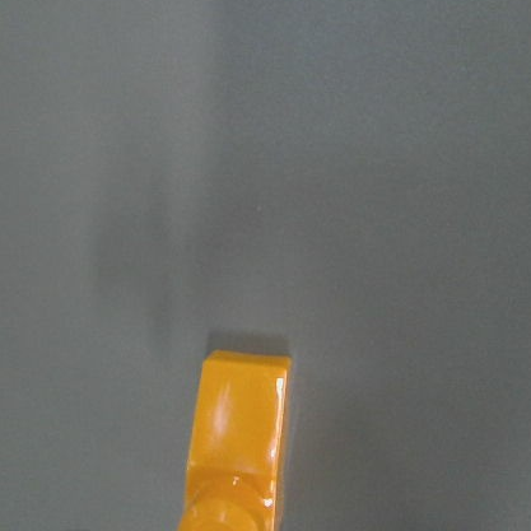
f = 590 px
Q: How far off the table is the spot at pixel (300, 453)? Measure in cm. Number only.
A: 0.0
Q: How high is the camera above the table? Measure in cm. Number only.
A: 23.2
